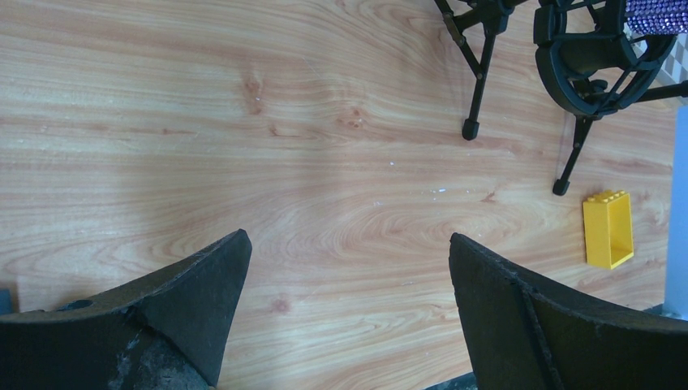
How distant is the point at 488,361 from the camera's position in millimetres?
106

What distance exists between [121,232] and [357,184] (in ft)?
0.603

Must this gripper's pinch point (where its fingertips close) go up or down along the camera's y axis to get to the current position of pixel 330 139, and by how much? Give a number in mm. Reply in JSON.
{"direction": "up", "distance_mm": 68}

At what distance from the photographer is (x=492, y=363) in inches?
4.07

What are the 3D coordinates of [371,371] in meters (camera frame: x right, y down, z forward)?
(0.020, 0.167, 0.336)

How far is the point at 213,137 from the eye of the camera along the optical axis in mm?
256

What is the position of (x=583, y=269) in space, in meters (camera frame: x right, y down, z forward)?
(0.347, 0.105, 0.517)

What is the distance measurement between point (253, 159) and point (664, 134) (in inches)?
29.14

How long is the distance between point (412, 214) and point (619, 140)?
1.403ft

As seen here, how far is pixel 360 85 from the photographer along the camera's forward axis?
0.314 metres

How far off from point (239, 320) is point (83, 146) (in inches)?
6.33

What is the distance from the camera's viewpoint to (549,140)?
0.457m

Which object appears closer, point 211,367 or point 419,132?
point 211,367

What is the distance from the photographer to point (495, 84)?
40.0 centimetres

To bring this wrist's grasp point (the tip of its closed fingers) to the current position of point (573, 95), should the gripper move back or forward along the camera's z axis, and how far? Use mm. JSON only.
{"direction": "forward", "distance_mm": 39}

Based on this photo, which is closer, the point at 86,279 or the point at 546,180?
the point at 86,279

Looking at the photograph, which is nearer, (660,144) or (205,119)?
(205,119)

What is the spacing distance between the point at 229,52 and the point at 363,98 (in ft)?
0.387

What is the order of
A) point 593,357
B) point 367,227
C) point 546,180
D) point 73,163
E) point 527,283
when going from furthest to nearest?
point 546,180, point 367,227, point 73,163, point 527,283, point 593,357

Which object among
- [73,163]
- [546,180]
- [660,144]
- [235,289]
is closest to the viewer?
[235,289]

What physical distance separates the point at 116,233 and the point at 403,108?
25.7 cm

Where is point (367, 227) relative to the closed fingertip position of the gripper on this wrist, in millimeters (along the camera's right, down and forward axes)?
(18, 10, 176)

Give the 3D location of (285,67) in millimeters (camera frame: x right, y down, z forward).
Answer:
(-51, -104, 279)

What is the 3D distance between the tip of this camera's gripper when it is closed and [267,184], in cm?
14.6

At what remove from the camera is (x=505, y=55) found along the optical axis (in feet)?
1.332

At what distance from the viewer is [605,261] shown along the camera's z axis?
0.497 m

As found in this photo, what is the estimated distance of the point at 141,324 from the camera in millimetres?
72
